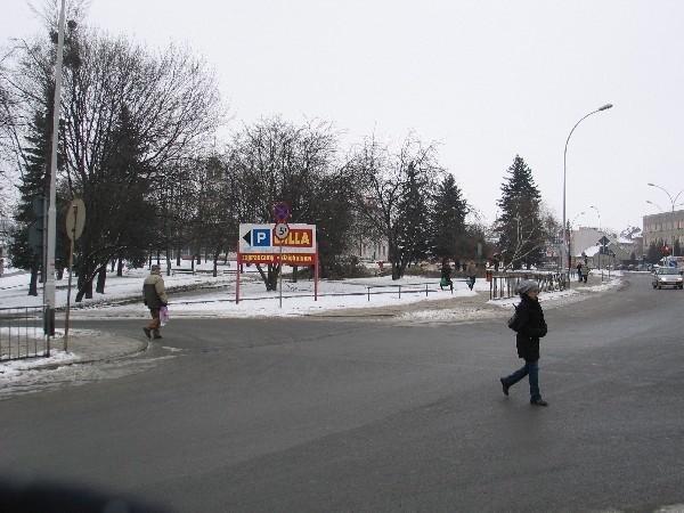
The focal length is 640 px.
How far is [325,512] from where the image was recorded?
452 cm

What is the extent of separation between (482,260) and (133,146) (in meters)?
53.6

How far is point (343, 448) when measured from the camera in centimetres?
619

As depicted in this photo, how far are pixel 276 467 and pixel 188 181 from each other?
27.4m

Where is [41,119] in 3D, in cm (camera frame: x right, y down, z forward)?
(-1360, -622, 2883)

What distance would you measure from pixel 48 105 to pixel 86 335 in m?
17.7

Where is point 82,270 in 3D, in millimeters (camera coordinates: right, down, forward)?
(-13107, 720, 32188)

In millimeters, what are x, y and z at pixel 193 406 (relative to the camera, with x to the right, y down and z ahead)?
(-1894, 1909, 8109)

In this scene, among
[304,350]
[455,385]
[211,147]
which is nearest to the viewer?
[455,385]

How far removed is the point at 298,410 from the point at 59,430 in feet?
8.83

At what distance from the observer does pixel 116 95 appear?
99.3 ft

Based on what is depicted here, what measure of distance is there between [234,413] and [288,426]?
972 millimetres

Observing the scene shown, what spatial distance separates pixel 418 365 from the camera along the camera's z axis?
452 inches

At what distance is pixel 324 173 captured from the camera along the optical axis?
39188mm

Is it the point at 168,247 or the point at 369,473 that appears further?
the point at 168,247

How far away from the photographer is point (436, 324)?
773 inches

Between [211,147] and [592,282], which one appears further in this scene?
[592,282]

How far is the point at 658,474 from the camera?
539 centimetres

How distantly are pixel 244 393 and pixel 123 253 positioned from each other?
27.0 m

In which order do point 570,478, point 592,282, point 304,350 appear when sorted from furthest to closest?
1. point 592,282
2. point 304,350
3. point 570,478

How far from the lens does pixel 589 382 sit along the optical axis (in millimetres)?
9703

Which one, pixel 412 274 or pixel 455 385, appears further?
pixel 412 274

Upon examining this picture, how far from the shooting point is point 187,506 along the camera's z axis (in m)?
4.59
